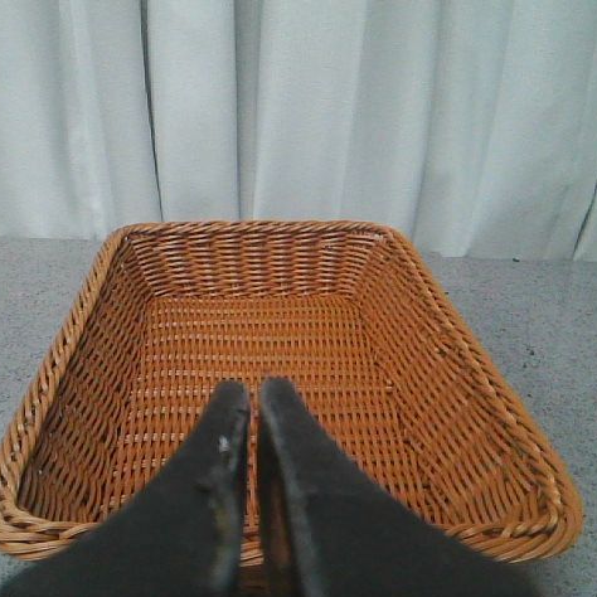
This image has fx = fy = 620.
what's the forward distance to the brown basket seen at 333,307 from the fingertips along the tool axis
(a) 7.4 inches (b) 14.3 inches
b
Is the target, the brown basket seen at 333,307, left or right of where the fingers are?
(a) left (b) right
b
